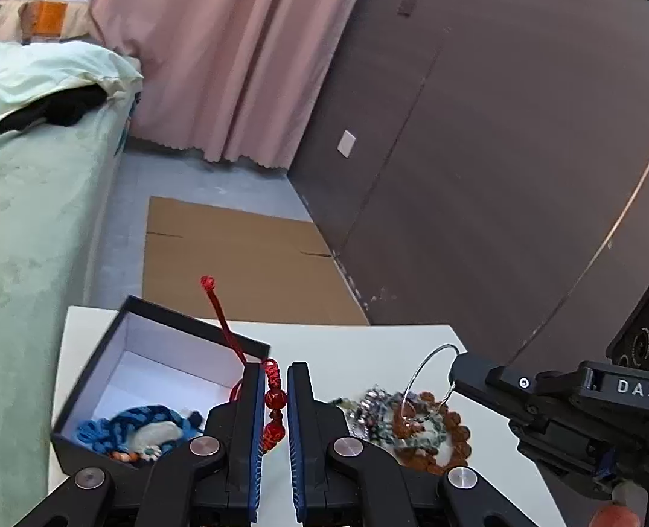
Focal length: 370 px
[request] The spot at (195, 26) — depth?
[reply] 115.7 cm.
[request] Looking at this photo, what's the depth of the spot at (36, 57)?
[reply] 46.4 cm.
[request] I'd like to know the distance between the spot at (448, 236) and the spot at (195, 26).
[reply] 118.3 cm.
[request] What's the camera's distance to the spot at (549, 410)?
[reply] 13.9 cm.
[request] So how far away from us is the spot at (474, 393) in this picture?
[reply] 16.4 cm.
[request] Please determine whether the spot at (448, 236) is closer to the camera than the spot at (290, 296).
[reply] Yep.
[request] Depth estimate for the spot at (399, 303), please.
[reply] 104.4 cm.
